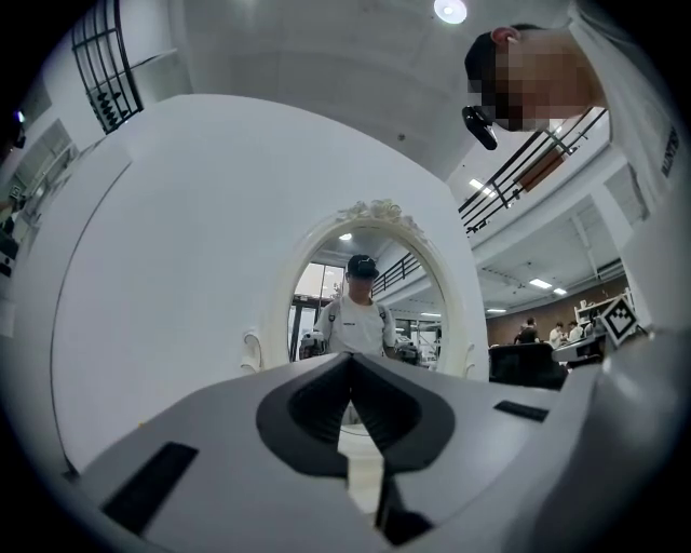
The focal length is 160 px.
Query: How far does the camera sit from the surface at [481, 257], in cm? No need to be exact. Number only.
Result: 223
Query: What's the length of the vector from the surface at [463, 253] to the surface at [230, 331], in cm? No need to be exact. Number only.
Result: 82
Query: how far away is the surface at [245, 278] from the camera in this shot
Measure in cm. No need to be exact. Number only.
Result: 33
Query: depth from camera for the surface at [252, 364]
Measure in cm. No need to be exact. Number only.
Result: 27
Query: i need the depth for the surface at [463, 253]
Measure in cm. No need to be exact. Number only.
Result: 60
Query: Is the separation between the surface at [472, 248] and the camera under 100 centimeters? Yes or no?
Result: no
